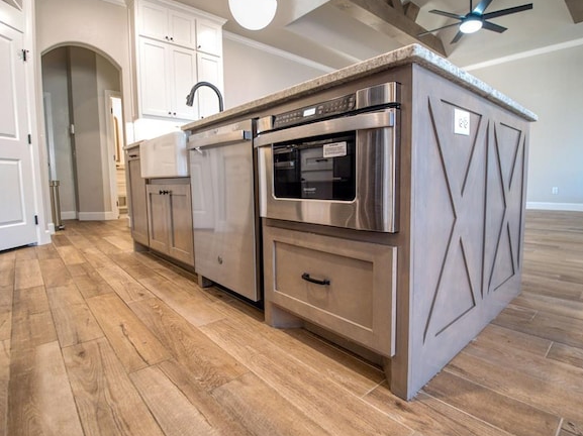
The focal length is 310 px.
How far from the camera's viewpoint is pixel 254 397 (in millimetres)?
888

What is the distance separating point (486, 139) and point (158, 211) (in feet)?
6.75

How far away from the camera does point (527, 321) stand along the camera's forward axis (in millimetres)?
1374

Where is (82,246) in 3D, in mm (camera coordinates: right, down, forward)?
(-2035, 281, 3043)

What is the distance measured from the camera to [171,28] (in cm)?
384

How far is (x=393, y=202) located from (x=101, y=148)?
5.57 m

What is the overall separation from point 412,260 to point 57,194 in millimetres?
4940

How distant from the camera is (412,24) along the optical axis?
4747 millimetres

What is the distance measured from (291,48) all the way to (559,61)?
4.84m

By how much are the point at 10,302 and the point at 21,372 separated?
85 centimetres

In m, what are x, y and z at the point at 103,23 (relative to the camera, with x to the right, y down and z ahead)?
(-2.23, -2.30, 3.71)

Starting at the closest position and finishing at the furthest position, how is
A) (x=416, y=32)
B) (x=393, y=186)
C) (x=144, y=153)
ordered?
(x=393, y=186) < (x=144, y=153) < (x=416, y=32)

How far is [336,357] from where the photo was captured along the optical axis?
1.09 metres

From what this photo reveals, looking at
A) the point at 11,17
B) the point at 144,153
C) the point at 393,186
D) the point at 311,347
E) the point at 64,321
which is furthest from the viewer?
the point at 11,17

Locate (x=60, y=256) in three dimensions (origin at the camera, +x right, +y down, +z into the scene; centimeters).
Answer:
(-194, 33, 262)

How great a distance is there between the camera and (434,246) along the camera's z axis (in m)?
0.93

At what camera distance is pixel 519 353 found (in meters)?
1.12

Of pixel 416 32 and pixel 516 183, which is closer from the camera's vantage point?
pixel 516 183

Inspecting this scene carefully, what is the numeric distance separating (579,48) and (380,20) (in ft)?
13.0

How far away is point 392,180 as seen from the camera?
0.84 metres

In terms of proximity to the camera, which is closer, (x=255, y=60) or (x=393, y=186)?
(x=393, y=186)

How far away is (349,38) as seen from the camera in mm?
5465

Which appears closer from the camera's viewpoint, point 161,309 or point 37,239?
point 161,309
